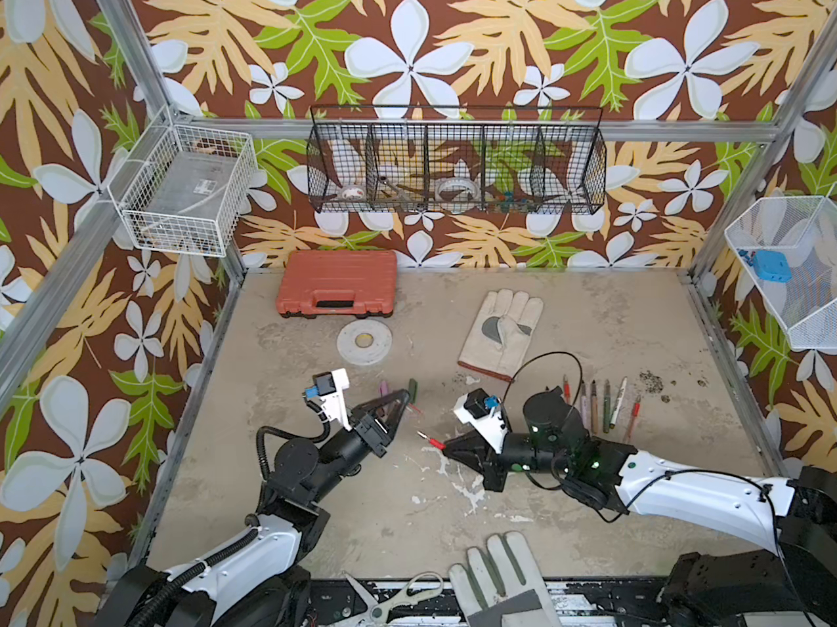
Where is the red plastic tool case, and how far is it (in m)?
(360, 283), 1.161 m
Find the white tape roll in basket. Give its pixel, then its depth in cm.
(461, 191), 109.2 cm
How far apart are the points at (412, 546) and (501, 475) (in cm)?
24.5
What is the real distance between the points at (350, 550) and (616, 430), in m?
0.549
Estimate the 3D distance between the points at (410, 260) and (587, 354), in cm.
49.8
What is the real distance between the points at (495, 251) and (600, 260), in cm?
27.9
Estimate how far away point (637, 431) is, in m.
0.960
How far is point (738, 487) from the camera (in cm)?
49.6
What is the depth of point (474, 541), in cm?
82.8
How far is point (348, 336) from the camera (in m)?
1.087
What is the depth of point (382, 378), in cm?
103.0
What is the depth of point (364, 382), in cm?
102.8
